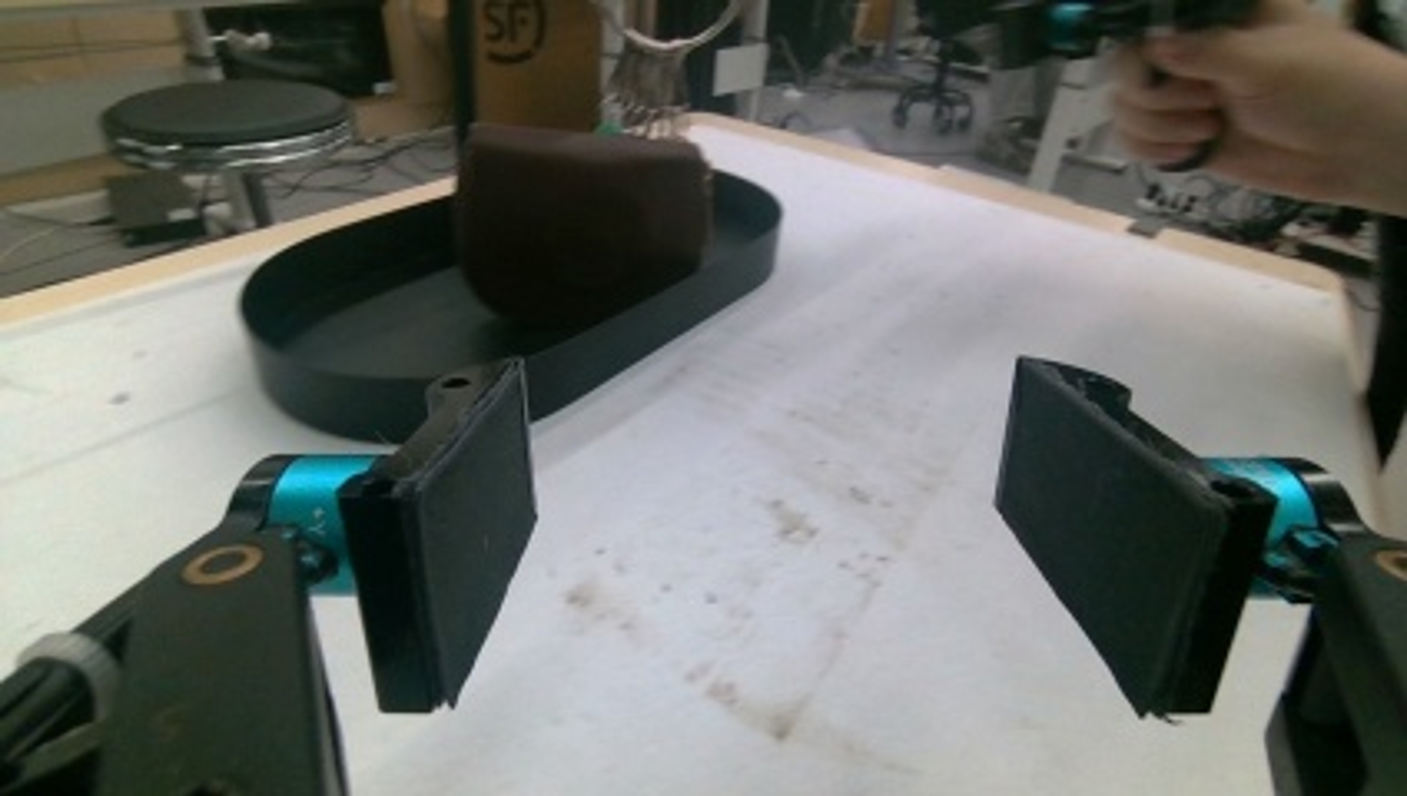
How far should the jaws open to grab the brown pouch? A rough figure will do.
Approx. 4 inches
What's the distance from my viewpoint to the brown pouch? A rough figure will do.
Approx. 12 inches
